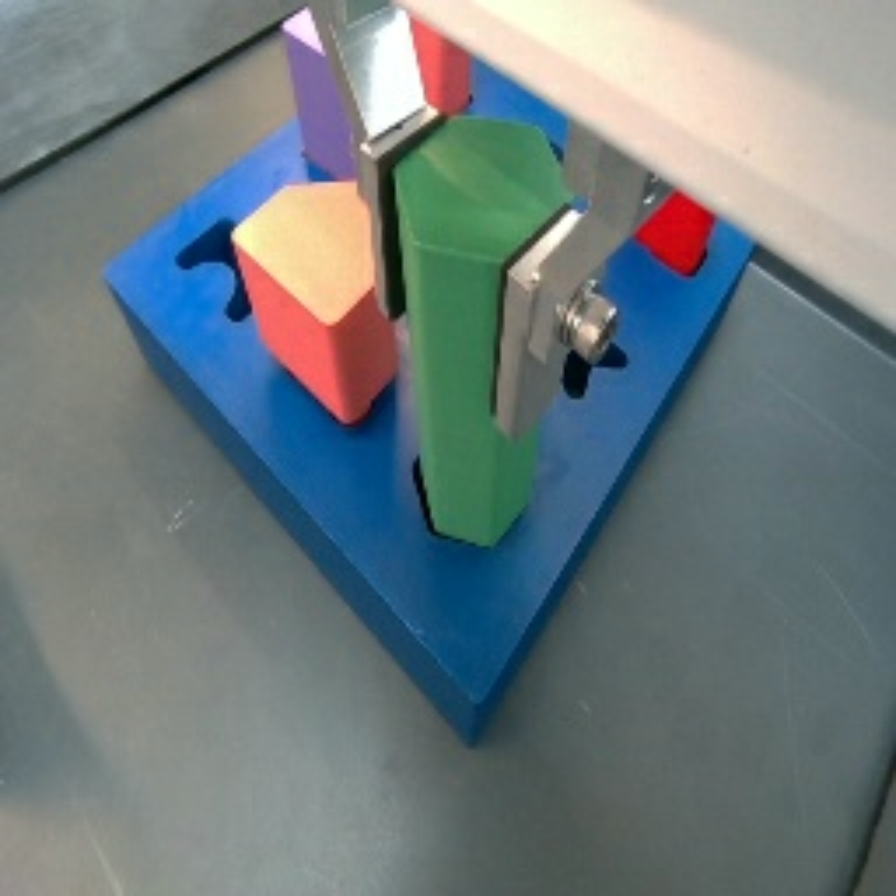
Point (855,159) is 0.19 meters above the work surface.
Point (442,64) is 0.09 meters above the work surface.
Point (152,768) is 0.00 meters above the work surface.
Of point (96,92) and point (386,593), point (386,593) is higher.
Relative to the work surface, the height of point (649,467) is 0.00 meters.
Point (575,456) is 0.05 meters above the work surface.
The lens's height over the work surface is 0.23 meters.
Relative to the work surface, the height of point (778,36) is 0.20 meters.
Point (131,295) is 0.05 meters above the work surface.
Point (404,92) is 0.15 meters above the work surface.
